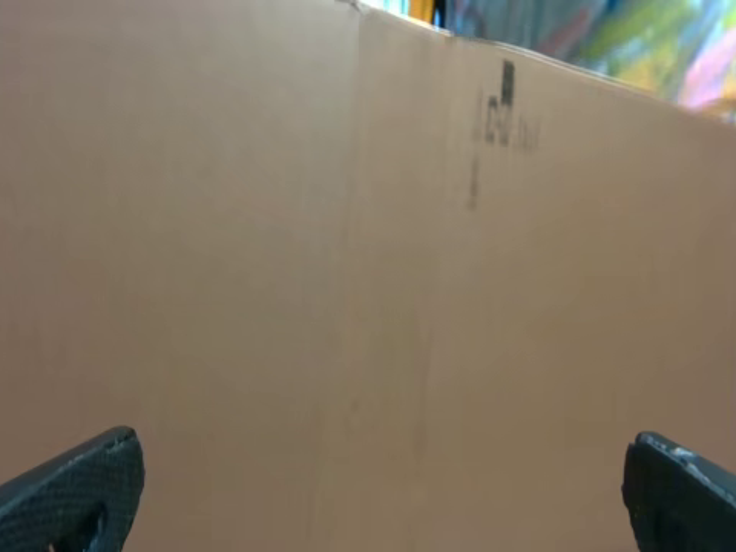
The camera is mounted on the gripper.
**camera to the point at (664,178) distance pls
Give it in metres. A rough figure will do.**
0.81 metres.

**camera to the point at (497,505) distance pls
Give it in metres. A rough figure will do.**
0.71 metres.

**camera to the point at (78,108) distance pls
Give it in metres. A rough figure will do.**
0.56 metres.

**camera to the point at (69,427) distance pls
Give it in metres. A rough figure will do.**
0.57 metres.

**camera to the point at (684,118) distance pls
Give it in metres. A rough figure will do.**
0.84 metres.

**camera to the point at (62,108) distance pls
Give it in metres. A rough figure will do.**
0.56 metres.

